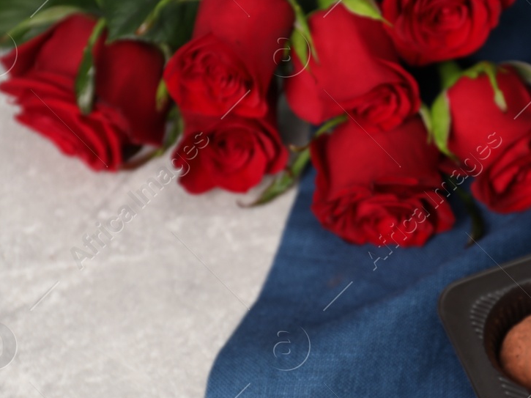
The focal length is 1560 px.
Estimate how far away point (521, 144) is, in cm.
53.1
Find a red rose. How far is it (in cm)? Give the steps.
Position in the image: (111, 92)
Edges: (8, 53), (162, 131)
Span in pixels = sqrt((162 - 8)**2 + (131 - 53)**2) = 173 px
Actual span ~ 6.2 cm
Depth = focal length * actual span / span in pixels = 1560 * 6.2 / 173 = 55.9 cm
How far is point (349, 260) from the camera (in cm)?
57.3
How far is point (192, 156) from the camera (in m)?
0.549
